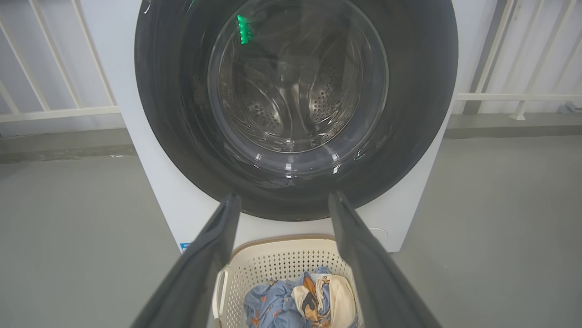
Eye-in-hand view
<question>The spot at pixel (281, 74) farther than the spot at pixel (133, 17) by? A rough figure will do.</question>
<answer>approx. 0.10 metres</answer>
